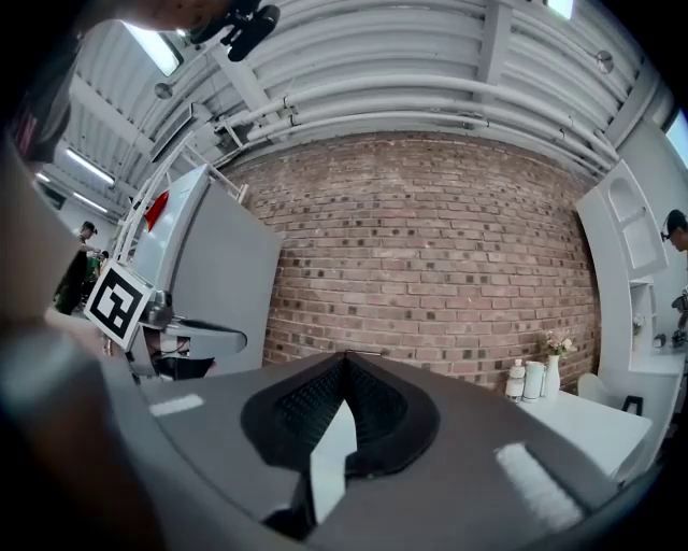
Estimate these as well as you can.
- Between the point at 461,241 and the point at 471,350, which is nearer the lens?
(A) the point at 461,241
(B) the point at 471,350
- B
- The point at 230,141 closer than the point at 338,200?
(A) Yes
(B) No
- B
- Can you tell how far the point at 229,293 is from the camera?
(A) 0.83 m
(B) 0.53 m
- B
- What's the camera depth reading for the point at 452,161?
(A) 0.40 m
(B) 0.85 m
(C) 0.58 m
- B
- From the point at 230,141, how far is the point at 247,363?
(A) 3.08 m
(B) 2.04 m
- B
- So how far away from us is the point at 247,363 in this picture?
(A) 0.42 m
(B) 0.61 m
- B
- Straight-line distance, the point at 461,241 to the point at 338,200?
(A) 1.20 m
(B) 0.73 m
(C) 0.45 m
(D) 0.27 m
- B
